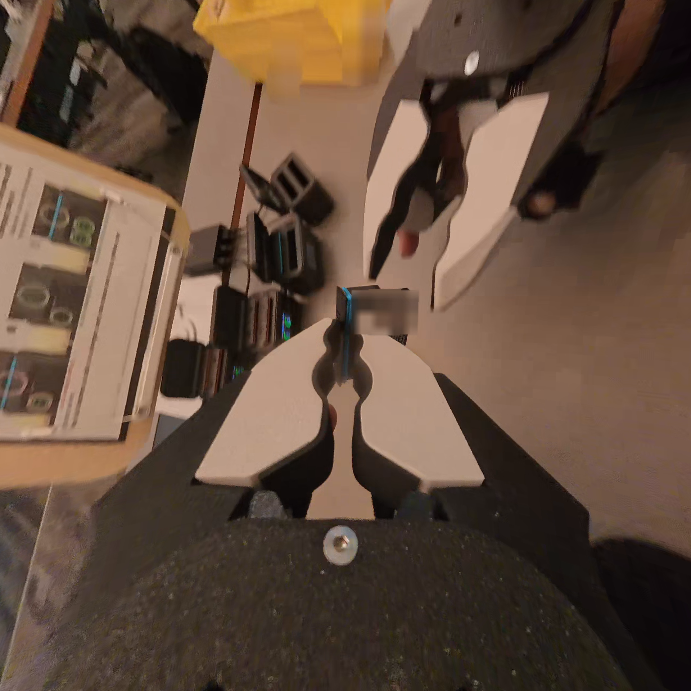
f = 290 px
Can you tell if point x=320, y=195 is closer to the camera than point x=642, y=532? Write 1 for yes and 0 for no.
Answer: 0
distance from camera to point x=665, y=213, in cm?
Answer: The depth is 22.6 cm.
Which of these is closer to the viewer: point x=632, y=294 or point x=38, y=71?
Answer: That would be point x=632, y=294.
How far is point x=658, y=31 from where the picture was taken, in cm?
Answer: Roughly 23.3 cm.
Point x=298, y=228 is how far from the camera, in cm?
Answer: It's 34.1 cm away.
